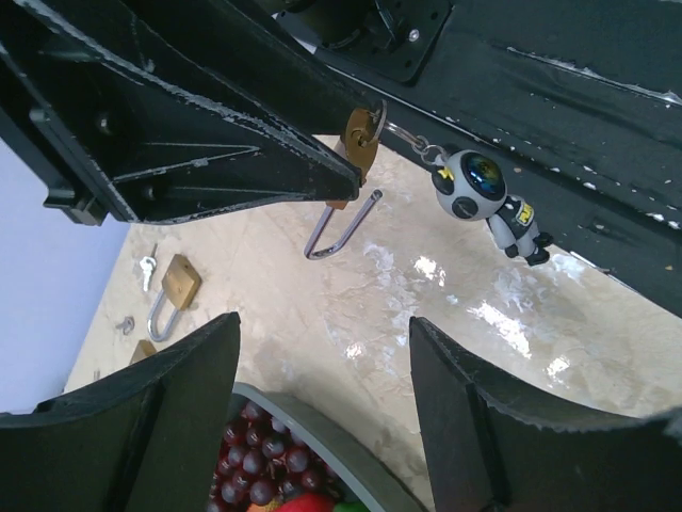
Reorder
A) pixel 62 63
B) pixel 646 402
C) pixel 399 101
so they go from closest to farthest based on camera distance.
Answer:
pixel 62 63
pixel 646 402
pixel 399 101

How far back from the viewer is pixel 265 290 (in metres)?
0.43

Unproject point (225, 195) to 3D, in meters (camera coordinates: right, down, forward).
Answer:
(-0.044, -0.023, 0.148)

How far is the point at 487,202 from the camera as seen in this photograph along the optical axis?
5.91 inches

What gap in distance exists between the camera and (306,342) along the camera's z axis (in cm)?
39.0

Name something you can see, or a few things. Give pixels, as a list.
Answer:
- silver shackle (360, 217)

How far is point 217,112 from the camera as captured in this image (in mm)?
119

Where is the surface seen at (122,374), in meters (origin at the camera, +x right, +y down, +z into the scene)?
(-0.052, 0.026, 0.094)

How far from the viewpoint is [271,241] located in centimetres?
43.1

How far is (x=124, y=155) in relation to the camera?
0.433 ft

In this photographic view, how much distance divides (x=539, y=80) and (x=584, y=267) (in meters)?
0.13

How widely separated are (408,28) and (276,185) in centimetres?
26.7

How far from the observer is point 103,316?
633 mm

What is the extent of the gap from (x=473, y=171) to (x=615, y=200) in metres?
0.16

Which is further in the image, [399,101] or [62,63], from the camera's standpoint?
[399,101]

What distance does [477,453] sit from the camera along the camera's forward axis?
7.8 centimetres

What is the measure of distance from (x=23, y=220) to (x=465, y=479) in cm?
67.3

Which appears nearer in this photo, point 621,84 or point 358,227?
point 621,84
